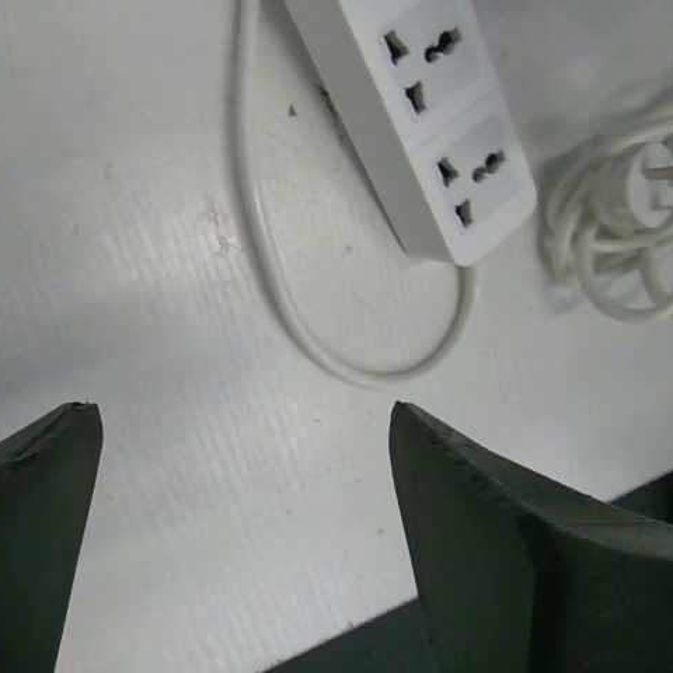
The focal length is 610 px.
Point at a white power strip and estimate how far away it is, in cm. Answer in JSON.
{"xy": [400, 55], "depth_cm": 21.1}
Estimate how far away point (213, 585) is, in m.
0.26
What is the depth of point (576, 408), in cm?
30.8
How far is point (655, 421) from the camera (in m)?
0.33
